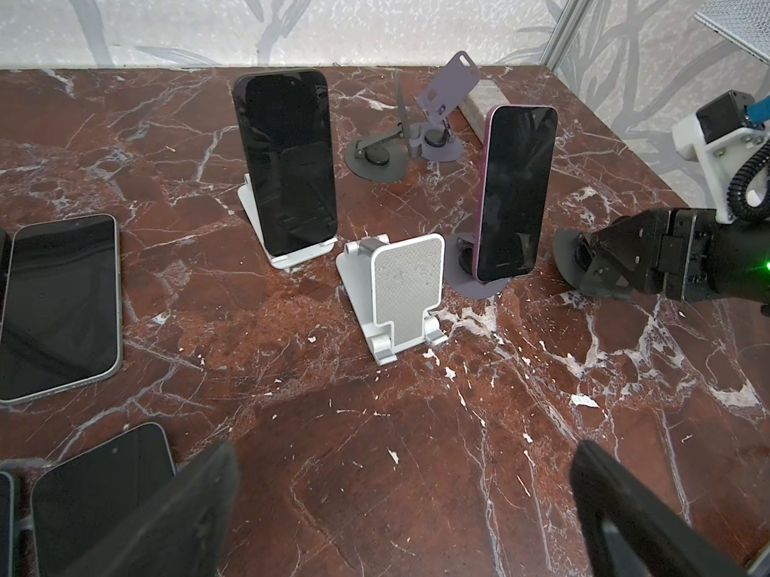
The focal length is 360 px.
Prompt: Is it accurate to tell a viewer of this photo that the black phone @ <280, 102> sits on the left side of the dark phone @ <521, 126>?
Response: yes

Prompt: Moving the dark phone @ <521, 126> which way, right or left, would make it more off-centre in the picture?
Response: right

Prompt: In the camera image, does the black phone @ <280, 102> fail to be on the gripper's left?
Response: no

